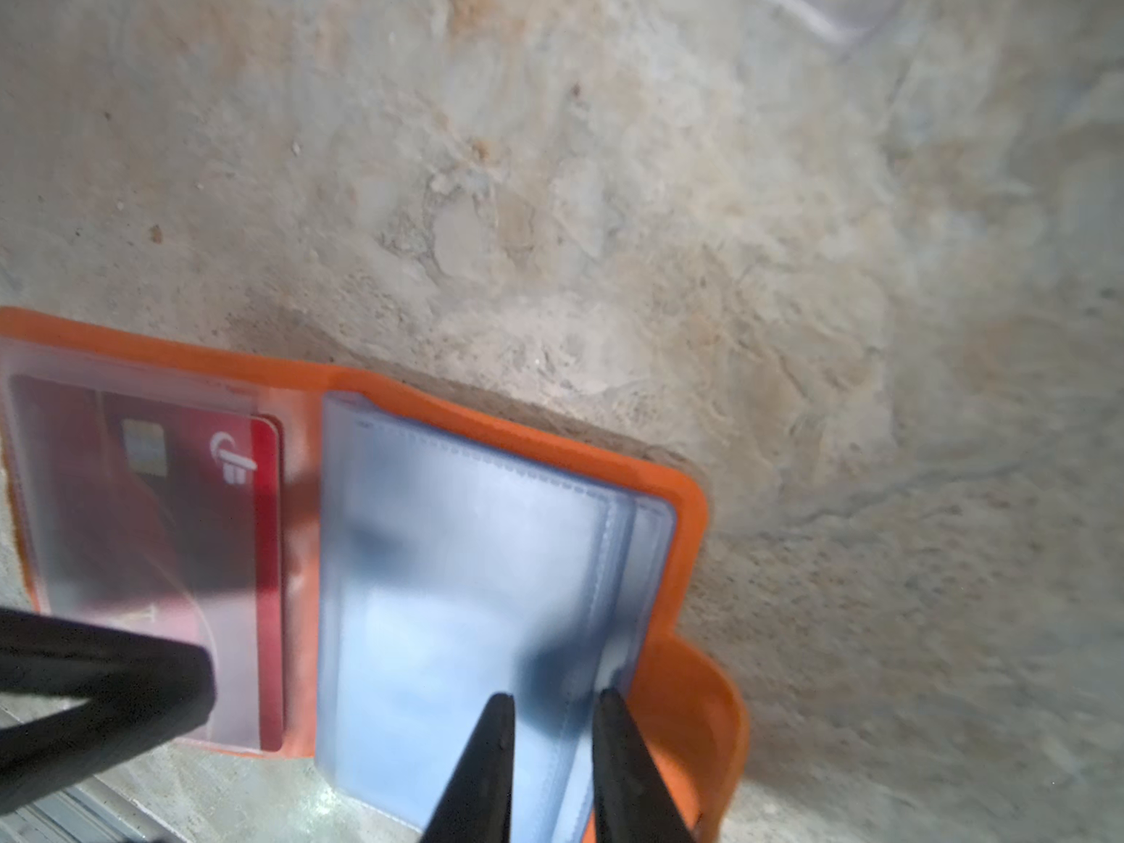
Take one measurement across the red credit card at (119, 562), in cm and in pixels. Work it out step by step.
True size ≈ 5.9 cm
Edge pixels: (33, 564), (280, 561)
Size in pixels = √((280 − 33)² + (564 − 561)²) = 247 px
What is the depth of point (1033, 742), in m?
0.08
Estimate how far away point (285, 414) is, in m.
0.10
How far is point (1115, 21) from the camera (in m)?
0.06
